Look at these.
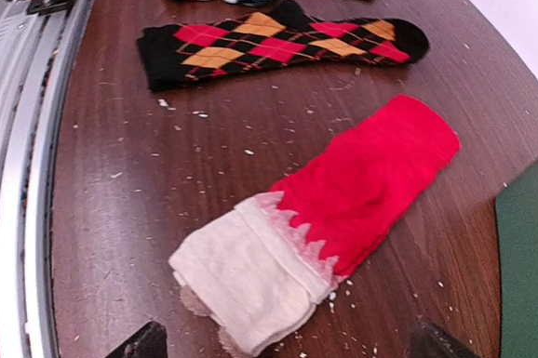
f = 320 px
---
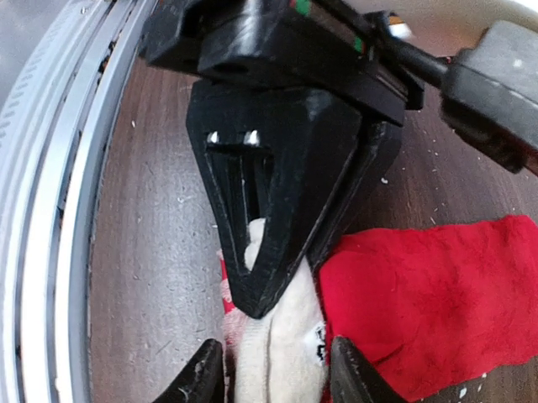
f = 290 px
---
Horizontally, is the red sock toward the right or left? right
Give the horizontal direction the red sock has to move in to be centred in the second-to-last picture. left
